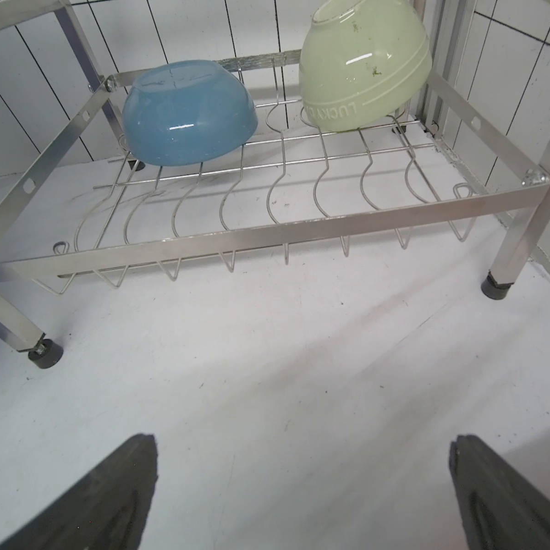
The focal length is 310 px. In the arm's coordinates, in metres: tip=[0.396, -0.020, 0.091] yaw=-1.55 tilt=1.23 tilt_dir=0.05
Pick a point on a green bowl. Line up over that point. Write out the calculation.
Green bowl: at (363, 67)
Where the gripper would land: (317, 501)
Gap right in the image ~ 0.042 m
Gap up in the image ~ 0.225 m
Image right, in the arm's axes = (cos(yaw), sin(yaw)) = (cos(-1.55), sin(-1.55)) = (0.021, -1.000)
Image up, in the arm's axes = (-sin(yaw), cos(yaw)) = (1.000, 0.021)
Move = gap right * image right + gap up * image up = 0.042 * (0.021, -1.000) + 0.225 * (1.000, 0.021) = (0.226, -0.037) m
Goal = tip + move = (0.396, -0.020) + (0.226, -0.037) = (0.622, -0.057) m
Length of the move = sqrt(0.226**2 + (-0.037)**2) = 0.229 m
Lined up already (within 0.02 m)? 0.229 >= 0.02, so no
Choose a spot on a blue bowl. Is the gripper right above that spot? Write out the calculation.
Blue bowl: at (189, 113)
Where the gripper would land: (317, 501)
Gap right in the image ~ -0.090 m
Gap up in the image ~ 0.213 m
Image right, in the arm's axes = (cos(yaw), sin(yaw)) = (cos(-1.55), sin(-1.55)) = (0.021, -1.000)
Image up, in the arm's axes = (-sin(yaw), cos(yaw)) = (1.000, 0.021)
Move = gap right * image right + gap up * image up = -0.090 * (0.021, -1.000) + 0.213 * (1.000, 0.021) = (0.211, 0.094) m
Goal = tip + move = (0.396, -0.020) + (0.211, 0.094) = (0.607, 0.074) m
Length of the move = sqrt(0.211**2 + 0.094**2) = 0.231 m
Lined up (within 0.02 m)? 0.231 >= 0.02, so no
